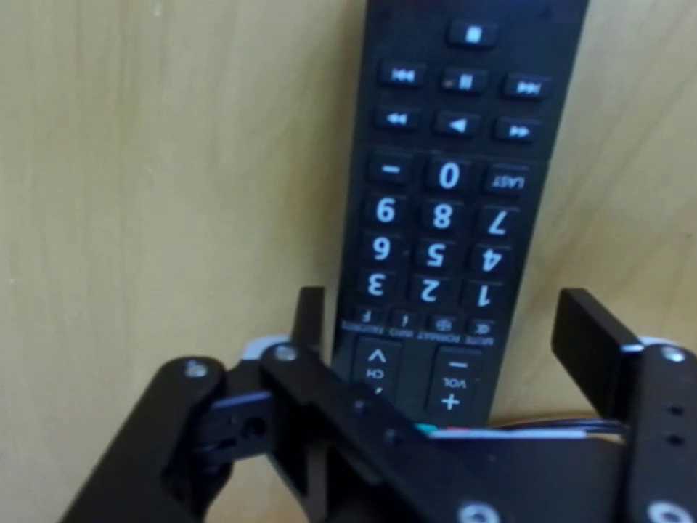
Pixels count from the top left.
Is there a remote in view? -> Yes.
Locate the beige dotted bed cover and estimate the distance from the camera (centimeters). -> Beige dotted bed cover not visible.
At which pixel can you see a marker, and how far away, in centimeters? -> Marker not visible.
